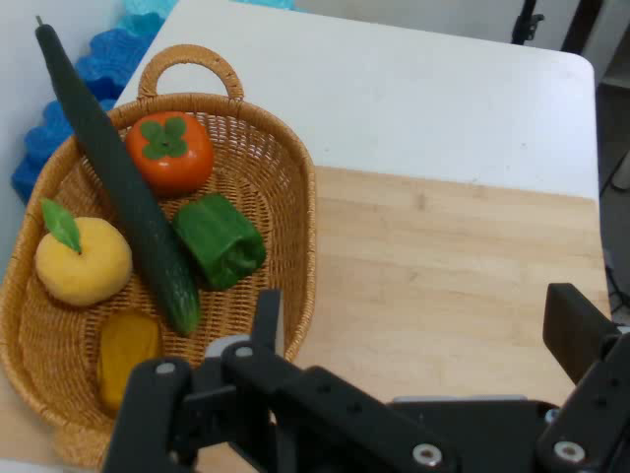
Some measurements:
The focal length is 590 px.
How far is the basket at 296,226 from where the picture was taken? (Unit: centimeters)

59.1cm

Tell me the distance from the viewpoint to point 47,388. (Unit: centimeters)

48.6cm

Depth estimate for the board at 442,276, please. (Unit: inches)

23.6in

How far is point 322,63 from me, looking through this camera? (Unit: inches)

31.5in

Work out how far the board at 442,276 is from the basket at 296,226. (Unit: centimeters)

15.5cm

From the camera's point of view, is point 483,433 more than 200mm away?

no

